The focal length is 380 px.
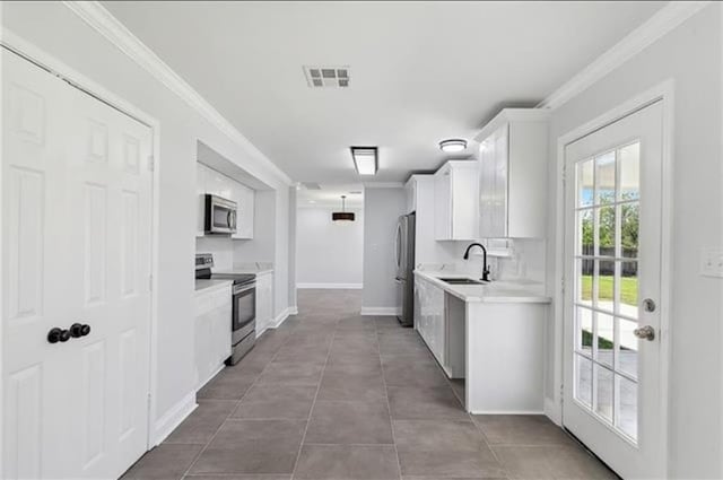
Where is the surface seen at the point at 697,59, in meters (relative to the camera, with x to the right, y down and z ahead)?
(1.49, -0.80, 1.66)

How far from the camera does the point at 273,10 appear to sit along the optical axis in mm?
1824

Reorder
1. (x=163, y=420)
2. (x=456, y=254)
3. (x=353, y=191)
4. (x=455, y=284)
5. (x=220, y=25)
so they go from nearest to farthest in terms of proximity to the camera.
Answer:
1. (x=220, y=25)
2. (x=163, y=420)
3. (x=455, y=284)
4. (x=456, y=254)
5. (x=353, y=191)

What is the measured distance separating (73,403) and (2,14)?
5.38 feet

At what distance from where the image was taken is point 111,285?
200 centimetres

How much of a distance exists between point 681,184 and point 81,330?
2.87 meters

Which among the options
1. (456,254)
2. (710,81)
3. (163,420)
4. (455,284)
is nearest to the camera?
(710,81)

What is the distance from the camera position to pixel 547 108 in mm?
2941

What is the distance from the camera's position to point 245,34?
2.03 meters

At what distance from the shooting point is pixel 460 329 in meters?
3.78

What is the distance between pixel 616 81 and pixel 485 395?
235 centimetres

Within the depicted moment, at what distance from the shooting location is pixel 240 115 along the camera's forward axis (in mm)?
3332

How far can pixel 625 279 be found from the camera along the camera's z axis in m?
2.12

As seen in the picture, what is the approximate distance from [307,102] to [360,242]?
8.51m

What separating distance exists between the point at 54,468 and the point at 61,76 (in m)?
1.72

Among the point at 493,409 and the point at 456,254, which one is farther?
the point at 456,254

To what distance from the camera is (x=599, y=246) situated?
7.72 feet

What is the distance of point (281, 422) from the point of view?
9.07ft

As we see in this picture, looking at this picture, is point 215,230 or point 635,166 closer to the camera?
point 635,166

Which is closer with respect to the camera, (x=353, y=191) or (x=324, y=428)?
(x=324, y=428)

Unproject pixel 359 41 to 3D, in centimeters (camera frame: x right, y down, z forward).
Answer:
(-1, -111, 209)

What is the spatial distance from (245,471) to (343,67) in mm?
2512

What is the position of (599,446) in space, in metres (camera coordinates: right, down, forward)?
(1.46, 1.27, 2.30)
